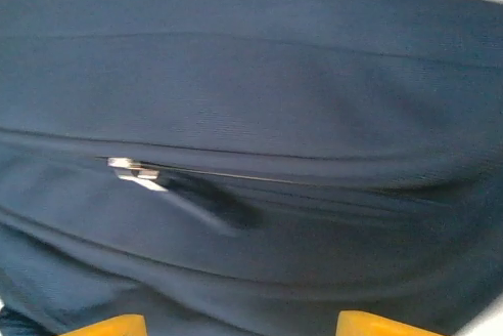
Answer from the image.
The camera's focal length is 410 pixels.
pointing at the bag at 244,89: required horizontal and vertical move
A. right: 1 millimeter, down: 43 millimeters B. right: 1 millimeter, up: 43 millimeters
B. right: 1 millimeter, up: 43 millimeters
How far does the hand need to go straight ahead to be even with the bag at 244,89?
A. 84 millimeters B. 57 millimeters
B. 57 millimeters
